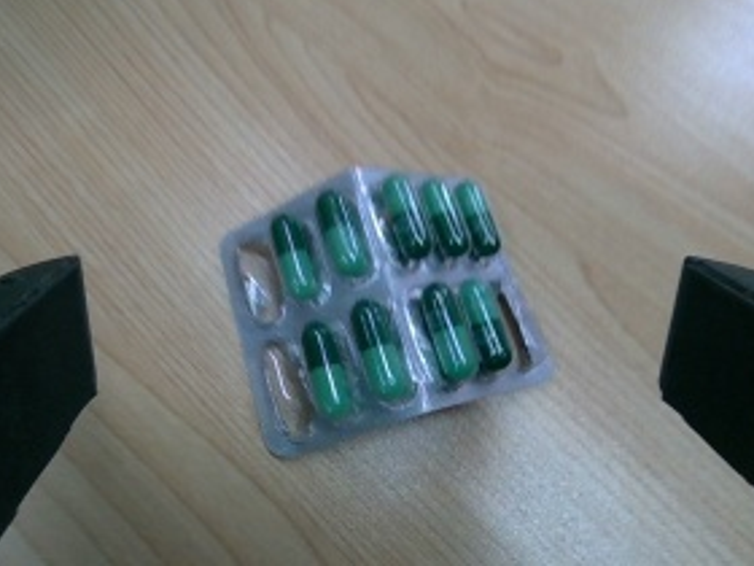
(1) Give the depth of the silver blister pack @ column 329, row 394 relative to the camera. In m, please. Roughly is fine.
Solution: It's 0.12 m away.
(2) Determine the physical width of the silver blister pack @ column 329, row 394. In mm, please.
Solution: Close to 69 mm.
